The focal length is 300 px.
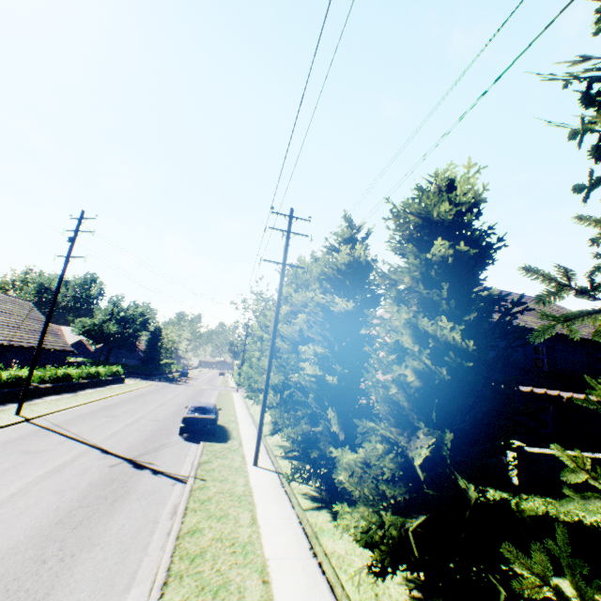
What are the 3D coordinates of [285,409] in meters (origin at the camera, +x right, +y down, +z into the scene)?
(-0.79, 5.92, 16.27)

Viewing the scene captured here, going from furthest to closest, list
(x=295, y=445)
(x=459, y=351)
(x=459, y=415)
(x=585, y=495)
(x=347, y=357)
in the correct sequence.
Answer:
(x=347, y=357) → (x=295, y=445) → (x=459, y=415) → (x=459, y=351) → (x=585, y=495)

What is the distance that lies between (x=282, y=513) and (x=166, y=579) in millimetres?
3817

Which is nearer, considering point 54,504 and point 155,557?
point 155,557

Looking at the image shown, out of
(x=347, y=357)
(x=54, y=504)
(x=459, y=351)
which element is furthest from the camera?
(x=347, y=357)

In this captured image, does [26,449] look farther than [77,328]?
No

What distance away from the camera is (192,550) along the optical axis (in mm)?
6402

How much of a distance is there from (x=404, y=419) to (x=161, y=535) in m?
6.24

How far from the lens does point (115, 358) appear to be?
63500 millimetres

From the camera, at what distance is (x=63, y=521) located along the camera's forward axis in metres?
7.04

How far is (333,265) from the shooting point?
12195 millimetres

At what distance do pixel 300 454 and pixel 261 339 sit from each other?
60.6ft

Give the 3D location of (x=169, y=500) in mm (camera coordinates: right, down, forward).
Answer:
(-3835, 5842, 8797)

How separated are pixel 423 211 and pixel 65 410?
2303cm

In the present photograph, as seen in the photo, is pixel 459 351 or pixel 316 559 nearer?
pixel 459 351

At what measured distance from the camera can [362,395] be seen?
1173 cm

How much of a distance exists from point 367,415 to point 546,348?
15409 millimetres

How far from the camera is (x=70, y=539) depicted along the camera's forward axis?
6438mm

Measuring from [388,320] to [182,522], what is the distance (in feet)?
23.2

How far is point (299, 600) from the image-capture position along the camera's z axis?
5391 mm

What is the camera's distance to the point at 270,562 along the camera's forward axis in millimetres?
6336

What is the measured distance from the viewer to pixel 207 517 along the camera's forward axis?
7824 millimetres

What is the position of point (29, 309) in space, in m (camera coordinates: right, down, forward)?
(-26.85, 0.88, 29.78)
